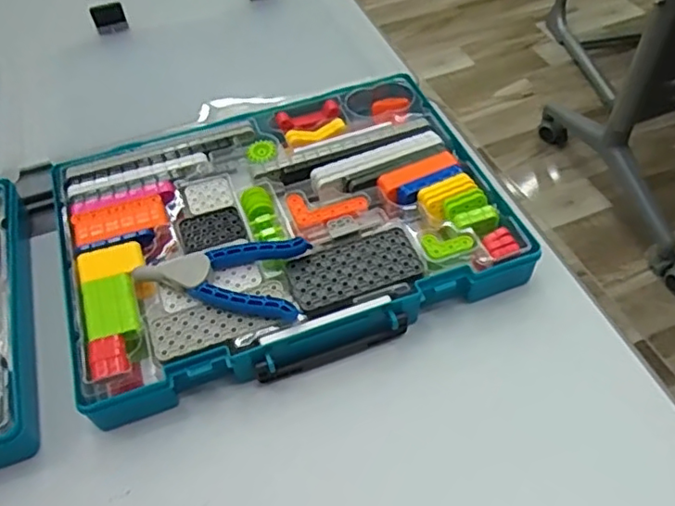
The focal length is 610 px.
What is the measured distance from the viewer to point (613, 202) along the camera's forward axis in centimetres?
137.1

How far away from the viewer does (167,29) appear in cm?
79.8

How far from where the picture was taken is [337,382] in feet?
1.487

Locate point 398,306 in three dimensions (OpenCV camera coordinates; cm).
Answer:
(4.6, 4.0, 45.7)

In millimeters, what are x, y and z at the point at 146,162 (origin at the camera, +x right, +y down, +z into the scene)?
(-180, -85, 572)

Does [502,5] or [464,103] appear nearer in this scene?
[464,103]

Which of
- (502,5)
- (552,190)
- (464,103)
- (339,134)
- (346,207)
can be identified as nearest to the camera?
(346,207)

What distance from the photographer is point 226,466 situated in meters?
0.426

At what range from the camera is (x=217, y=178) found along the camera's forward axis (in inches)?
21.72

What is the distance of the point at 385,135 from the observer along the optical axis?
57.5 centimetres

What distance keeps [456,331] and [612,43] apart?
1.567 metres

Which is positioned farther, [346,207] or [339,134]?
[339,134]

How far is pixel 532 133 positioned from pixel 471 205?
113.2 centimetres

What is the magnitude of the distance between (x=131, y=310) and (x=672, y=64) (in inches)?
45.01

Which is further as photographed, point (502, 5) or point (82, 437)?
point (502, 5)

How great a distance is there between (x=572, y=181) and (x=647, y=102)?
0.911 feet

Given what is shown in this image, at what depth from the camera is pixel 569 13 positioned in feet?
6.026

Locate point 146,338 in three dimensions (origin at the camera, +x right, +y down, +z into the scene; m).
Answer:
(-0.139, 0.063, 0.441)

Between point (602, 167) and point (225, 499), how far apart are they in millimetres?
1300

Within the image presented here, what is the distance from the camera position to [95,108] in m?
0.741

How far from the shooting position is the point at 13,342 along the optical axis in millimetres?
448

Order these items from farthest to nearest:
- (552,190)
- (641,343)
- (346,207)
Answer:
(552,190) → (641,343) → (346,207)

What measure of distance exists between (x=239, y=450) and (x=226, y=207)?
20.6cm
